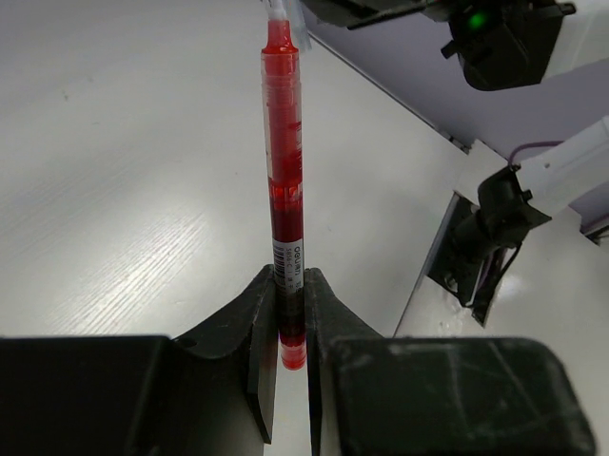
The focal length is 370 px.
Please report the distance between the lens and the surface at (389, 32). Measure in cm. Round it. Estimated at 72 cm.
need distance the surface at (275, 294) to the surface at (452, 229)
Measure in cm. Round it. approx 53 cm
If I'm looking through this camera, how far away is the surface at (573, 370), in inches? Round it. The depth is 22 in.
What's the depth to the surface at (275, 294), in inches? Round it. 5 in, roughly.
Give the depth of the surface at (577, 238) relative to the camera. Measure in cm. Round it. Approximately 73 cm.
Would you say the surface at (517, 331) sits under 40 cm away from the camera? No
